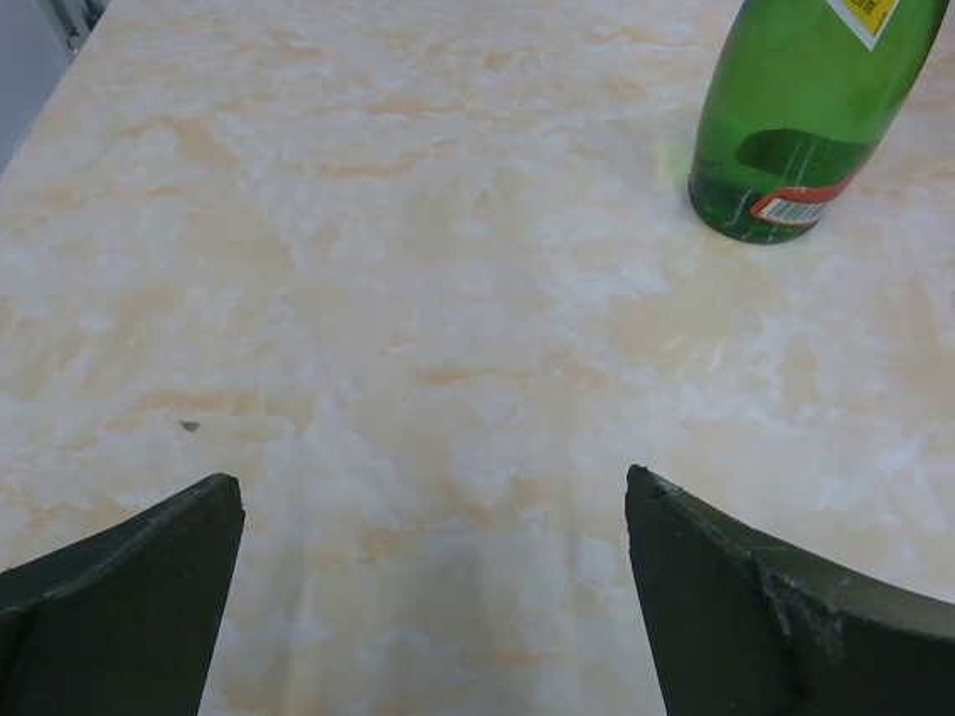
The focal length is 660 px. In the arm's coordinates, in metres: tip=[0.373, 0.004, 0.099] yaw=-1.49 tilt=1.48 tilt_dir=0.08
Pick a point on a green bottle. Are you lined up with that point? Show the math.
Green bottle: at (814, 78)
Going straight down, the gripper lands at: (442, 605)
Gap right in the image ≈ 0.134 m
Gap up in the image ≈ 0.152 m
Image right, in the arm's axes = (cos(yaw), sin(yaw)) = (cos(-1.49), sin(-1.49)) = (0.081, -0.997)
Image up, in the arm's axes = (-sin(yaw), cos(yaw)) = (0.997, 0.081)
Move = gap right · image right + gap up · image up = 0.134 · (0.081, -0.997) + 0.152 · (0.997, 0.081) = (0.162, -0.121) m
Goal = tip + move = (0.373, 0.004) + (0.162, -0.121) = (0.535, -0.117) m
Distance to move = √(0.162² + (-0.121)²) = 0.202 m
Lined up (within 0.02 m)? 0.202 ≥ 0.02, so no
